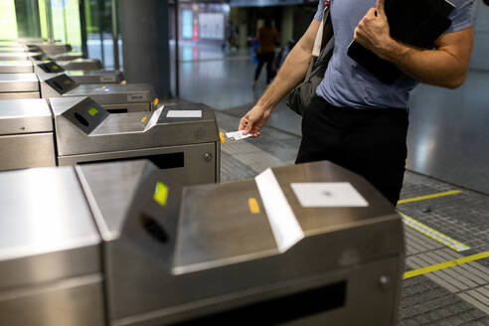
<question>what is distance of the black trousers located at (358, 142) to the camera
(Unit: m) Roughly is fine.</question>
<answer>About 2.3 metres.</answer>
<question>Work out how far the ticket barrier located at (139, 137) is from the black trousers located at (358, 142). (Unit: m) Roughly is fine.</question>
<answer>About 1.0 metres.</answer>
